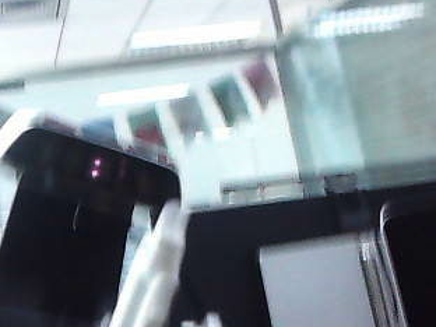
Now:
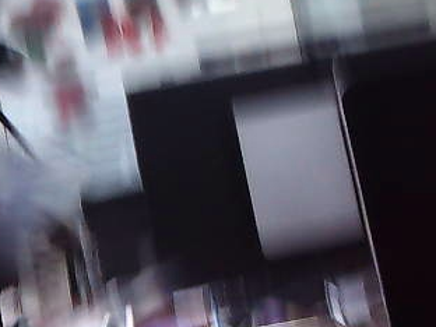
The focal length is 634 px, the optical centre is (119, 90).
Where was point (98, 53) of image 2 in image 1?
hidden
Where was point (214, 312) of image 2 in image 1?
out of view
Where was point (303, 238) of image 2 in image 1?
out of view
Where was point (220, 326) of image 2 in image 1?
out of view
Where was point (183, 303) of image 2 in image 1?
out of view
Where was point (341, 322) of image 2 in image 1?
out of view
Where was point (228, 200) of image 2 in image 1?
out of view
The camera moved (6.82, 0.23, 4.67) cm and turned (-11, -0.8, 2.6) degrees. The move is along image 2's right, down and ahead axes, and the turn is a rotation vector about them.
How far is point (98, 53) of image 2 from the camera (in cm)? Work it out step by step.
Same point in image 1: hidden, so can't triangulate
Depth by eye ≈ 323.9 cm
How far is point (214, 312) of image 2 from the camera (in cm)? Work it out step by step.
Same point in image 1: out of view, so can't triangulate
Depth by eye ≈ 122.8 cm
